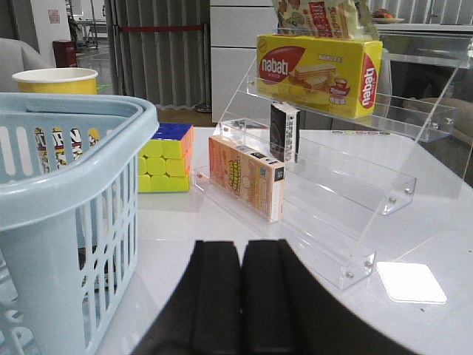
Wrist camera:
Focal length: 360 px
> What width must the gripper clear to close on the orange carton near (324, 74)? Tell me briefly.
Measured across, the orange carton near (324, 74) comes to 89mm.
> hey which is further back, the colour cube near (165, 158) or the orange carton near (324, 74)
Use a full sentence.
Out of the colour cube near (165, 158) and the orange carton near (324, 74), the one further from the camera is the colour cube.
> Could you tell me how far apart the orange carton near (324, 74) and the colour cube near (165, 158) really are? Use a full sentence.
Going straight from the orange carton near (324, 74) to the colour cube near (165, 158) covers 259mm.
